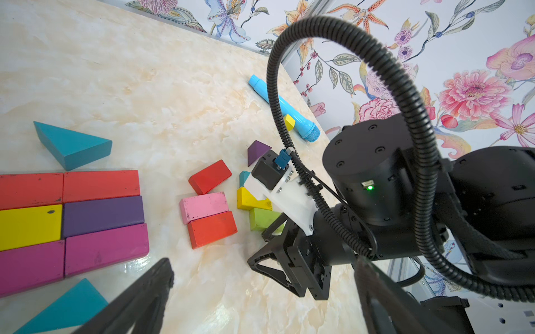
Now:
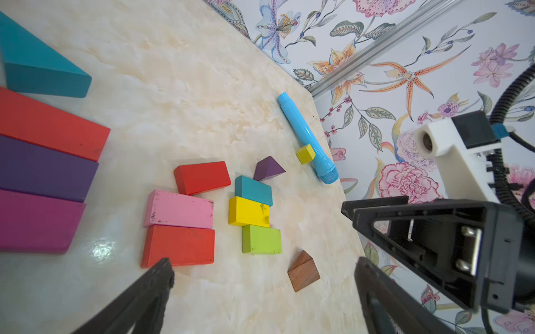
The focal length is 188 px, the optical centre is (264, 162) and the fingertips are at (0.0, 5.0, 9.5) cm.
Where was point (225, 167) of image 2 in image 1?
[223, 163]
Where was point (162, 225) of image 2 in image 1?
[196, 219]
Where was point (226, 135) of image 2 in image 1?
[215, 136]
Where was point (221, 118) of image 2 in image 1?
[207, 124]
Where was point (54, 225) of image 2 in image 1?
[136, 240]
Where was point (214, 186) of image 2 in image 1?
[220, 180]
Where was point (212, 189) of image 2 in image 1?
[220, 183]
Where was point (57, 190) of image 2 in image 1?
[127, 220]
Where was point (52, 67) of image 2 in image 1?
[88, 146]
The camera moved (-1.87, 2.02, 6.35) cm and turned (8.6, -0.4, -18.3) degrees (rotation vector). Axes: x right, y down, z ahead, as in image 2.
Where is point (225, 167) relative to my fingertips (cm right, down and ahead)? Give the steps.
Match in image 1: (223, 163)
Lens distortion: small, but non-square pixels can throw off triangulation
Depth by eye ≈ 23.2 cm
Right of the camera = (x − centre x) × depth / focal length = (225 − 264) × 23.2 / 188 = -4.8 cm
Down from the camera = (y − centre y) × depth / focal length = (167 − 162) × 23.2 / 188 = 0.6 cm
From the fingertips = (right, down, depth) − fingertips = (-4.8, 0.6, 23.2) − (0.0, 5.0, 9.5) = (-4.8, -4.4, 13.7) cm
Between the fingers? no
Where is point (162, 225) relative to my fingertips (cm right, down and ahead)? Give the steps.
Match in image 1: (196, 219)
Lens distortion: small, but non-square pixels can throw off triangulation
Depth by eye ≈ 16.0 cm
Right of the camera ≈ -8.7 cm
Down from the camera ≈ 5.1 cm
From the fingertips = (right, down, depth) − fingertips = (-8.7, 5.1, 16.0) − (0.0, 5.0, 9.5) = (-8.7, 0.1, 6.5) cm
Between the fingers? no
